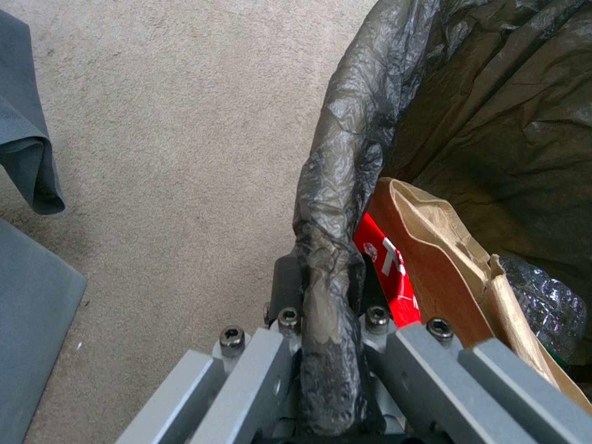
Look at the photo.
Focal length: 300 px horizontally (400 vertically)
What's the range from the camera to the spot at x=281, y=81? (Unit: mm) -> 480
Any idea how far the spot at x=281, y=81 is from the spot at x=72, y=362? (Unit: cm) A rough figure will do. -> 40
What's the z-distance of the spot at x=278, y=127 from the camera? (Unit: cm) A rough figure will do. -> 46
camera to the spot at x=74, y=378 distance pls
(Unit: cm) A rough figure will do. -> 35
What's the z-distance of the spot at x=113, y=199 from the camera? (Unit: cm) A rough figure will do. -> 41
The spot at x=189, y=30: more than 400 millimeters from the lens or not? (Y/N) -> Y
